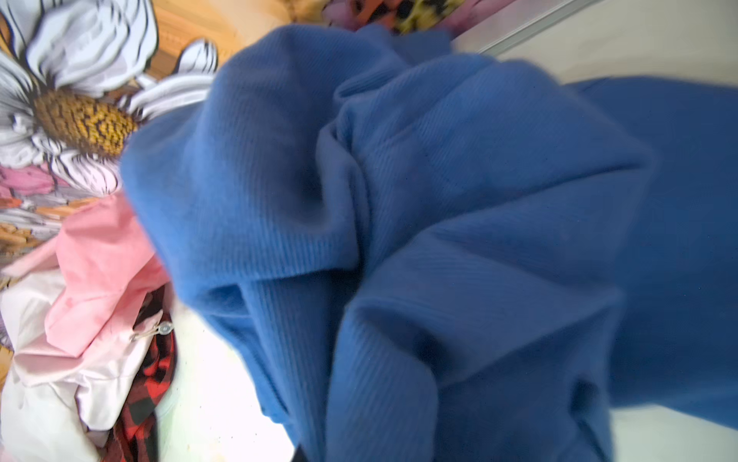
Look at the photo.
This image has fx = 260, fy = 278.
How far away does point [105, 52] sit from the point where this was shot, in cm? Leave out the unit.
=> 17.8
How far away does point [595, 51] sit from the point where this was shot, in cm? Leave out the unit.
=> 14.9
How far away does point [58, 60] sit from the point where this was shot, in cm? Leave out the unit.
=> 17.8
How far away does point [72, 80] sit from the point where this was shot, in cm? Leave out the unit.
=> 19.3
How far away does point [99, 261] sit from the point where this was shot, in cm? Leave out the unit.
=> 27.2
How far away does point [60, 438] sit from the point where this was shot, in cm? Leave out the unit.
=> 37.1
